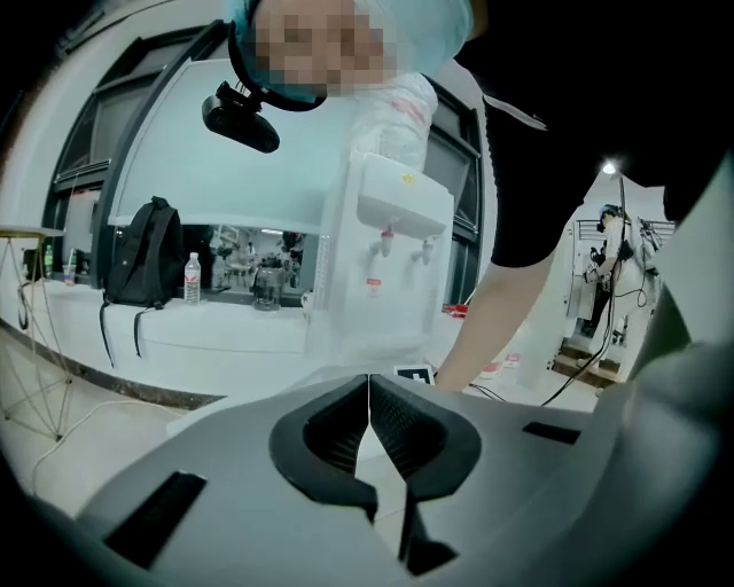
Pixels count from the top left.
Measured from the camera, pixel (233, 287) is 92.3 centimetres away.
Out of pixel (429, 278) and pixel (241, 225), the one further from the camera is pixel (241, 225).
Of pixel (330, 268) and pixel (246, 205), the more remote from the camera is pixel (246, 205).
